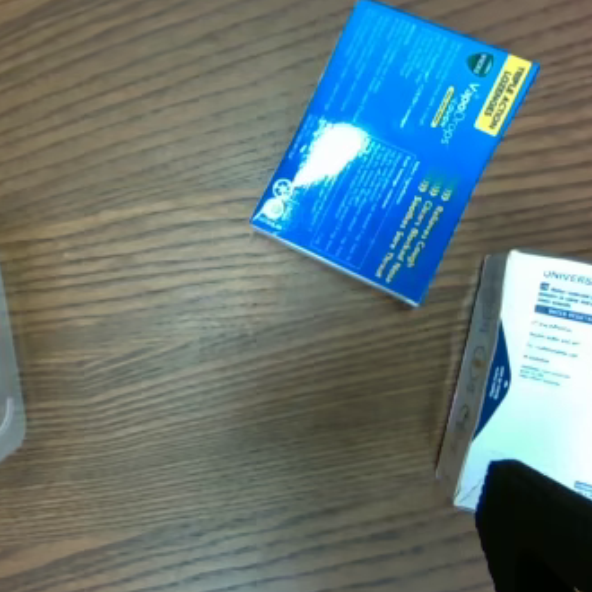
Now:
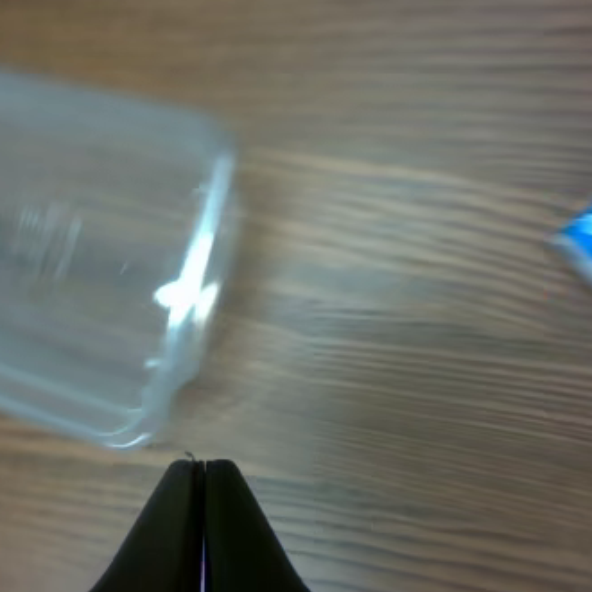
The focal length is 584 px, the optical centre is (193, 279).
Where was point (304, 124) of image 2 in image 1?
[12, 202]
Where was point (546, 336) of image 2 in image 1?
[288, 316]
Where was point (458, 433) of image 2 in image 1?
[250, 434]
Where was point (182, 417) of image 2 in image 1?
[6, 518]
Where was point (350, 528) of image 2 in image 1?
[193, 561]
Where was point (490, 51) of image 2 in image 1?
[145, 78]
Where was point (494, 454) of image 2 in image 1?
[287, 441]
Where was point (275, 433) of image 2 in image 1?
[94, 500]
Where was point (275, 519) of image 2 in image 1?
[126, 581]
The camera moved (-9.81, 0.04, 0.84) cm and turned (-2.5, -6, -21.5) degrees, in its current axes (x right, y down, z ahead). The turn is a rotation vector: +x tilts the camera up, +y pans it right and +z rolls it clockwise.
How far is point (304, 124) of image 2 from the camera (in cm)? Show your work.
Match in image 1: (12, 202)
Lens distortion: small
Without the rotation = (12, 202) rotated by (2.5, 6, 21.5) degrees = (119, 130)
Parallax in x = 119 − 304 = -185 px
Pixels from centre = 119 − 193 = -74 px
Depth = (focal length × move right − pixels from centre × move ahead) ÷ parallax = (584 × (-9.81) − (-74) × 0.84) ÷ (-185) = (-5729.04 − (-62.16)) ÷ (-185) = -5666.88 ÷ (-185) = 30.6 cm
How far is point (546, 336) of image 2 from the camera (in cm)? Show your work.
Match in image 1: (288, 316)
Lens distortion: small
Without the rotation = (288, 316) rotated by (2.5, 6, 21.5) degrees = (334, 336)
Parallax in x = 334 − 546 = -212 px
Pixels from centre = 334 − 193 = 141 px
Depth = (focal length × move right − pixels from centre × move ahead) ÷ parallax = (584 × (-9.81) − 141 × 0.84) ÷ (-212) = (-5729.04 − 118.44) ÷ (-212) = -5847.48 ÷ (-212) = 27.6 cm
